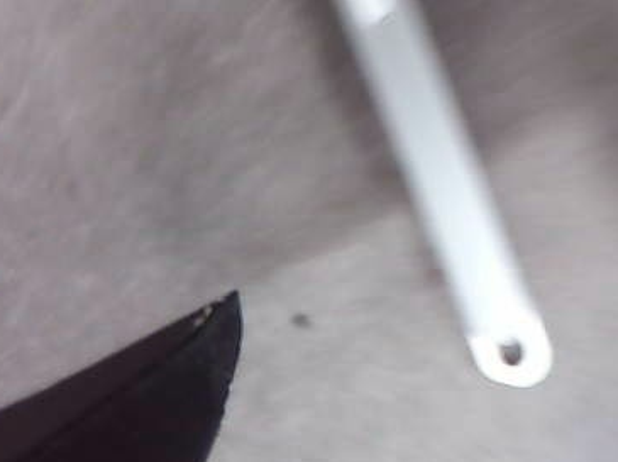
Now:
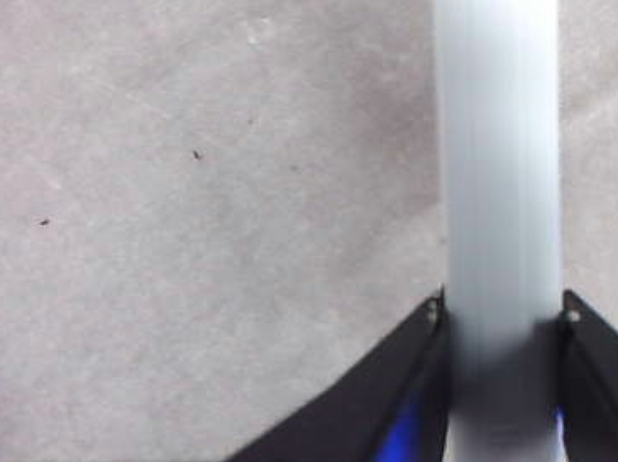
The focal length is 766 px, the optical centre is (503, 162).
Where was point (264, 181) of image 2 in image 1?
[38, 209]
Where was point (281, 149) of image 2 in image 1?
[66, 161]
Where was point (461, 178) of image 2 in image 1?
moved
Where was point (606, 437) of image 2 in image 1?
on the gripper
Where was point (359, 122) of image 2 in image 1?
[189, 129]
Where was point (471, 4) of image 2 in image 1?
moved
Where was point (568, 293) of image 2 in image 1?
on the gripper
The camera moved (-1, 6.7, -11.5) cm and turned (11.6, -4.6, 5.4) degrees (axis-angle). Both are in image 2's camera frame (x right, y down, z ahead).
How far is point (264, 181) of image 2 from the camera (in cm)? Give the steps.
In image 1: (38, 209)
Lens distortion: small
Corrected for the turn = (38, 209) rotated by (-11.6, 4.6, -5.4) degrees = (116, 404)
Parallax in y = 404 − 181 = 223 px
Pixels from centre = 404 − 162 = 242 px
Depth = (focal length × move down − pixels from centre × move ahead) ÷ parallax = (766 × 6.7 − 242 × (-11.5)) ÷ 223 = (5132.2 − (-2783)) ÷ 223 = 7915.2 ÷ 223 = 35.5 cm
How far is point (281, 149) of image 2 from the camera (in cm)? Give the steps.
In image 1: (66, 161)
Lens distortion: small
Corrected for the turn = (66, 161) rotated by (-11.6, 4.6, -5.4) degrees = (143, 353)
Parallax in y = 353 − 149 = 204 px
Pixels from centre = 353 − 162 = 191 px
Depth = (focal length × move down − pixels from centre × move ahead) ÷ parallax = (766 × 6.7 − 191 × (-11.5)) ÷ 204 = (5132.2 − (-2196.5)) ÷ 204 = 7328.7 ÷ 204 = 35.9 cm
